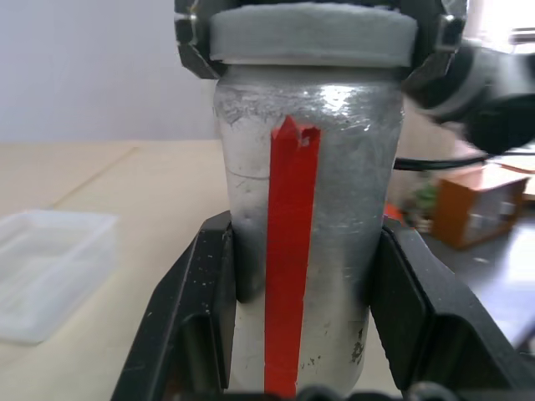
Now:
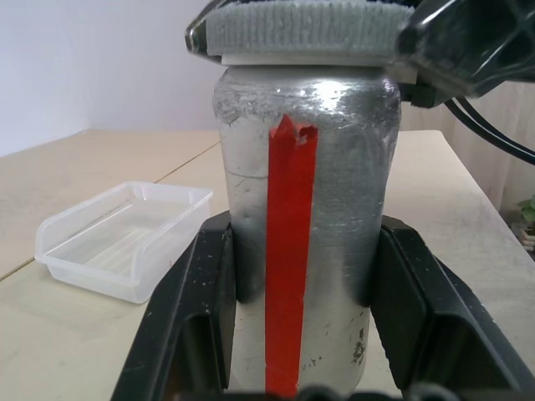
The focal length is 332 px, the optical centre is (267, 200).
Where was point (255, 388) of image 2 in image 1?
on the gripper
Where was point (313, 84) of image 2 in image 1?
moved
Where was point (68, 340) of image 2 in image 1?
out of view
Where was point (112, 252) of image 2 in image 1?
[4, 290]
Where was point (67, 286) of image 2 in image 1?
out of view
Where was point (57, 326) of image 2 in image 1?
out of view
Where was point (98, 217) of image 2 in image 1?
out of view
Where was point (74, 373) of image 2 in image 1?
out of view
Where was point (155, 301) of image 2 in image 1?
on the gripper
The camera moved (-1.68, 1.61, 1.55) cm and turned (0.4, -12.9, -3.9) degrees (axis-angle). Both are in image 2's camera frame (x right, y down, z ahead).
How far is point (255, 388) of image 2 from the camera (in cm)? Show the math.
Match in image 1: it moves with the camera, so can't triangulate
Estimated depth ≈ 9.8 cm
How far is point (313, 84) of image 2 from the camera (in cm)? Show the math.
Match in image 1: it moved, so can't triangulate
Estimated depth ≈ 6.2 cm
